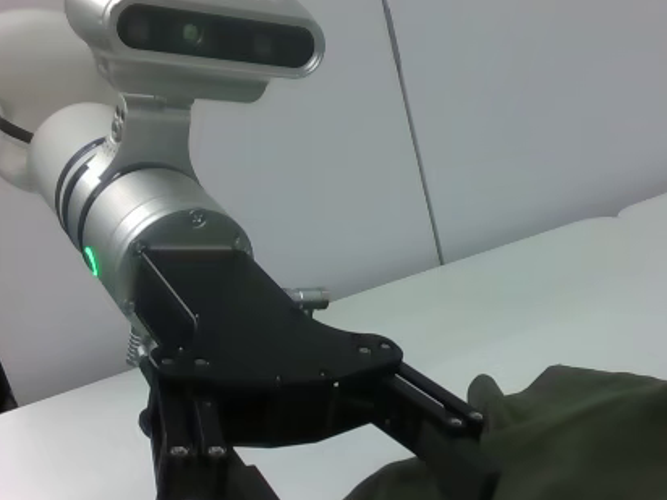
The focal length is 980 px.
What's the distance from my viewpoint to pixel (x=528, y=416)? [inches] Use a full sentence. Pixel (x=528, y=416) lies at roughly 22.6 in from the camera.
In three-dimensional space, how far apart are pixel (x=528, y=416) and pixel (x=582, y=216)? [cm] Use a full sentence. From pixel (x=528, y=416) to pixel (x=582, y=216) it is 40.7 cm.
